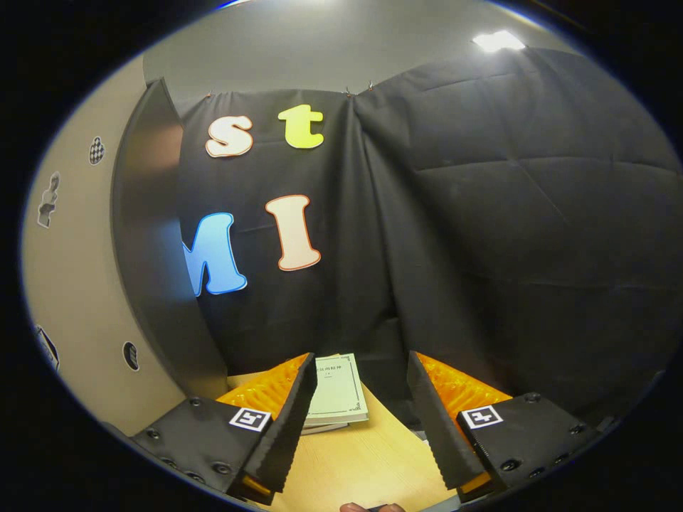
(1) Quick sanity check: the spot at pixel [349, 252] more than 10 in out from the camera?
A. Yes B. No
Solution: A. Yes
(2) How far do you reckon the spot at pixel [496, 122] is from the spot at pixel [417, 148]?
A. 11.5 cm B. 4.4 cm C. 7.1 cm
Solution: A. 11.5 cm
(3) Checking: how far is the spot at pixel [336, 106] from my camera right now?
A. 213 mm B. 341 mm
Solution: B. 341 mm
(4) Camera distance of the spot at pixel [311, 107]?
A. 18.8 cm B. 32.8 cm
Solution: B. 32.8 cm
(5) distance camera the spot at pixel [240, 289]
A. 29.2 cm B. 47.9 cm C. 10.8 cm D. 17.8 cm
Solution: A. 29.2 cm
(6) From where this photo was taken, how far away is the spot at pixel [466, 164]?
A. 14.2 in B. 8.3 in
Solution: B. 8.3 in
